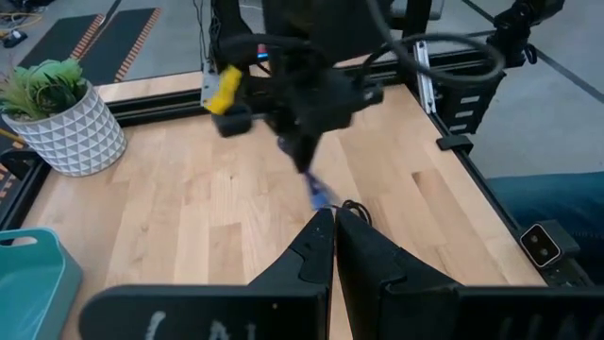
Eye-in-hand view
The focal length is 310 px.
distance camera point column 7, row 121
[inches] about 18.0 in
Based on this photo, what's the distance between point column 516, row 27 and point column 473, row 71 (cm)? about 10.9 cm
